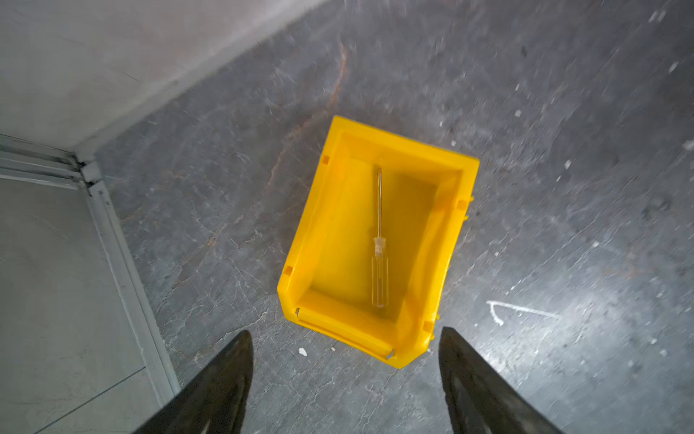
Query: The point at <352, 230> — depth, in millimetres?
Result: 261 mm.
Query: What distance is the point at <445, 152> from the camera at, in millimetres?
Result: 183 mm.
Query: Would you say the point at <174, 345> or the point at <593, 217> is farther from the camera?
Result: The point at <174, 345>.
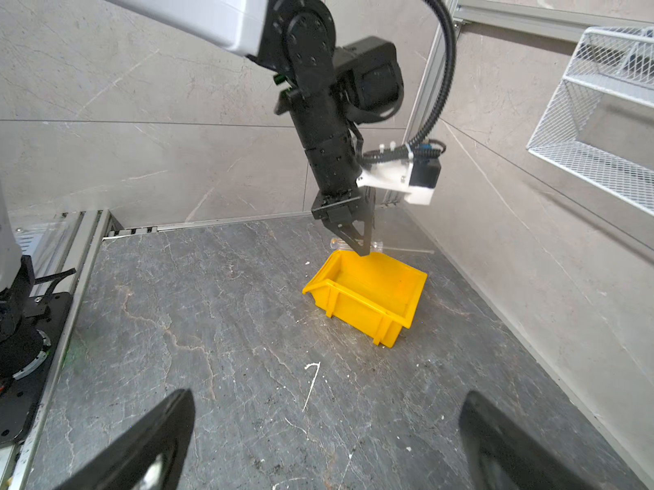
Query: The point at <137, 196> — depth, in millimetres?
Result: 598 mm.
Query: What distance is the point at <222, 84> from the camera at, in millimetres?
Result: 524 mm.
Query: Would you say the point at <422, 259> or the point at <198, 286> is farther from the camera?
Result: The point at <422, 259>.
